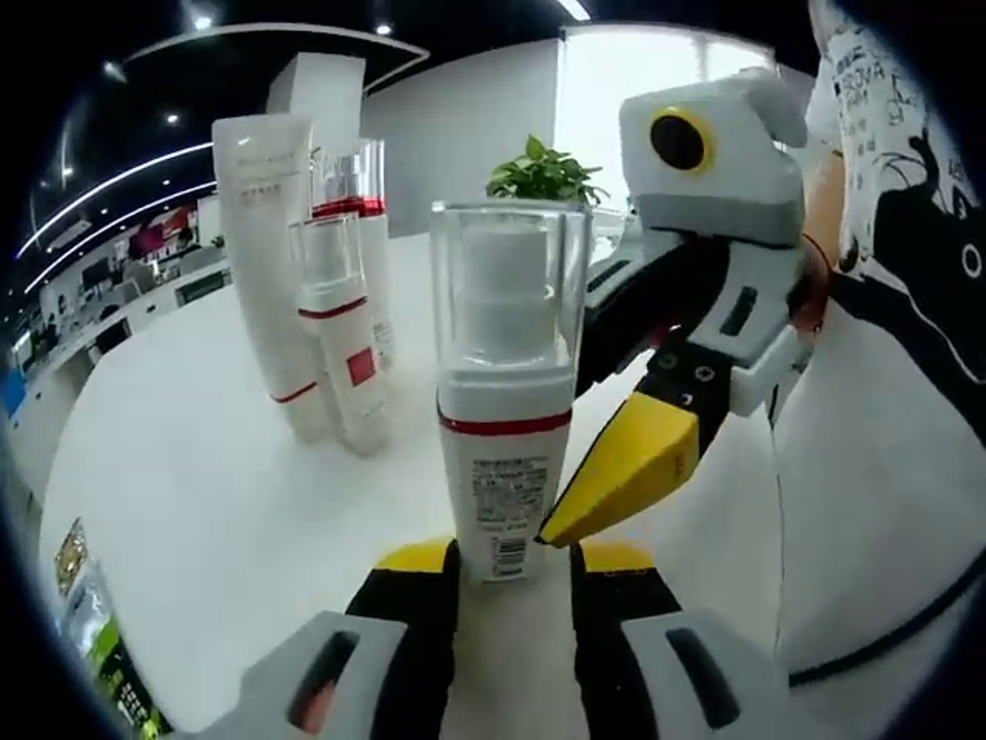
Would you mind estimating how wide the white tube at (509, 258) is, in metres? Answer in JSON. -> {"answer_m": 0.026}
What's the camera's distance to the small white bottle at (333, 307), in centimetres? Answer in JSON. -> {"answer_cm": 12.3}
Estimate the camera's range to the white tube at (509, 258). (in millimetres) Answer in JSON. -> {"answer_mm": 51}
